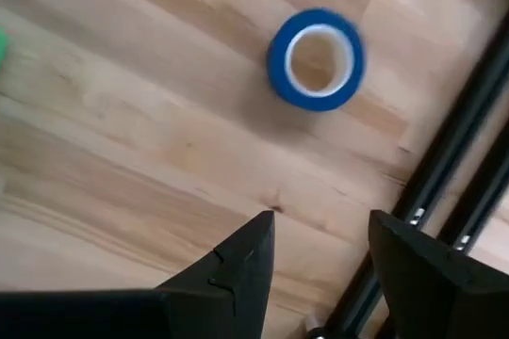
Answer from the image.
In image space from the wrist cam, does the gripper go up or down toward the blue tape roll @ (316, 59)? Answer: Up
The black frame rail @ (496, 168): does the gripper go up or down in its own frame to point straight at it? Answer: Down
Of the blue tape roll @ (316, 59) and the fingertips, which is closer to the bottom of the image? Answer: The fingertips
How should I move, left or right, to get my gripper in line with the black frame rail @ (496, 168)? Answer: Right
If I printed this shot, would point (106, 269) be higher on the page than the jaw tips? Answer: No
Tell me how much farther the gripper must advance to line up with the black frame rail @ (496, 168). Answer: Roughly 13.5 centimetres
